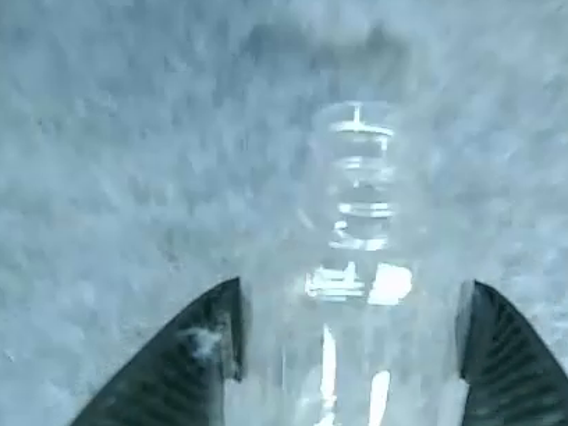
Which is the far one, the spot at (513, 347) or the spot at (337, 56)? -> the spot at (337, 56)
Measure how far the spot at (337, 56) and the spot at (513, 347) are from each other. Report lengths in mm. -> roughly 79 millimeters
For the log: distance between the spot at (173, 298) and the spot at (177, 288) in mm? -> roughly 3 millimeters
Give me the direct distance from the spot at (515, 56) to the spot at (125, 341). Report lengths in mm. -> roughly 132 millimeters
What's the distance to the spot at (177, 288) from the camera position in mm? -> roughly 179 millimeters
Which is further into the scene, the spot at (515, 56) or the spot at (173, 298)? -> the spot at (173, 298)
